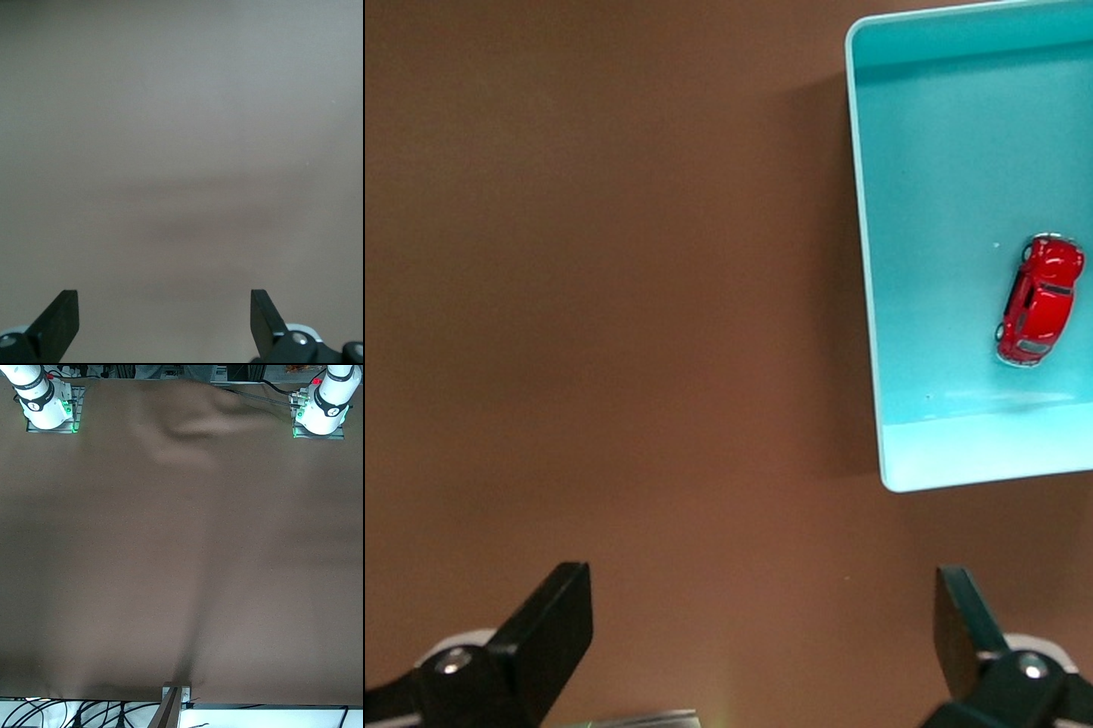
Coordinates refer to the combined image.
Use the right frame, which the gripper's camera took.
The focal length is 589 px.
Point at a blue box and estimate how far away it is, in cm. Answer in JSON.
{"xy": [1001, 446], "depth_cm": 47.9}
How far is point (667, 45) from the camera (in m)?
0.44
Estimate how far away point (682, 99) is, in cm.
44.9
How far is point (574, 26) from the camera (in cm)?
43.2
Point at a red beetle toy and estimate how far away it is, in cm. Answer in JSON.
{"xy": [1040, 301], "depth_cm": 46.2}
